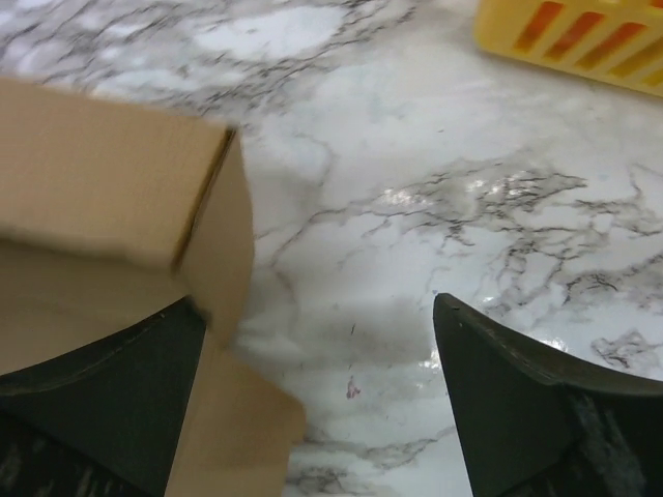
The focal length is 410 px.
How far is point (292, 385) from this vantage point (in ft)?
0.674

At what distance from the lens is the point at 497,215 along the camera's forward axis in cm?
20.0

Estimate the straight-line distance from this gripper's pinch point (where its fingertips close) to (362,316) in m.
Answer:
0.060

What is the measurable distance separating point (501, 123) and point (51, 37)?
235 millimetres

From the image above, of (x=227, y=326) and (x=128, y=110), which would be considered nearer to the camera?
(x=128, y=110)

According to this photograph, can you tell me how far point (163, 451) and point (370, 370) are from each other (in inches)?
4.41

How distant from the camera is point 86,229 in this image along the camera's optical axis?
9.9cm

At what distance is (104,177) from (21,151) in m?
0.022

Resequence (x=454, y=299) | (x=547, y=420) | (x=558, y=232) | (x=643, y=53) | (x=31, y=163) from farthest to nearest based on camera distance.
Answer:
(x=558, y=232) → (x=643, y=53) → (x=454, y=299) → (x=31, y=163) → (x=547, y=420)

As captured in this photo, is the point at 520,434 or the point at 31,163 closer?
the point at 520,434

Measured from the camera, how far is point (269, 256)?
0.674 feet

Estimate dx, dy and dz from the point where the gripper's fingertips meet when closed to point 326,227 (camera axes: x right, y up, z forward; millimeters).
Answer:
(2, 31, 55)

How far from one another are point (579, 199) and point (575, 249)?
0.025 m

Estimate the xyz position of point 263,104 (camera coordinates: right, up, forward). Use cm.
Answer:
(-3.6, 7.4, 20.5)

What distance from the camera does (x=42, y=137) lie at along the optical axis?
4.21 inches

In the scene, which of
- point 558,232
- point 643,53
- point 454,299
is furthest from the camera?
point 558,232

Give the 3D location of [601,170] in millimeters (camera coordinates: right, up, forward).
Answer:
(131, 39, 197)

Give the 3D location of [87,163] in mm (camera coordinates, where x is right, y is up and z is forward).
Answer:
(-65, 23, 106)

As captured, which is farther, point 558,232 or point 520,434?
point 558,232

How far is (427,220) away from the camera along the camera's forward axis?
202 mm

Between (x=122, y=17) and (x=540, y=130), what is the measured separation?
0.720ft

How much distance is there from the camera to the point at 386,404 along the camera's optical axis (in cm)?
20.4

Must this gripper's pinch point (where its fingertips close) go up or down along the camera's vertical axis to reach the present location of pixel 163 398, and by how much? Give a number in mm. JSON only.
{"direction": "down", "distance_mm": 22}

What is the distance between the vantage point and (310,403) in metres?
0.205

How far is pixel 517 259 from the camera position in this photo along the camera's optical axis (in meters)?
0.200

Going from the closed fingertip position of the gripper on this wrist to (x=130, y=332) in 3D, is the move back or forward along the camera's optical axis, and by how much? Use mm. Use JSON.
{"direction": "back", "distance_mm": 43}
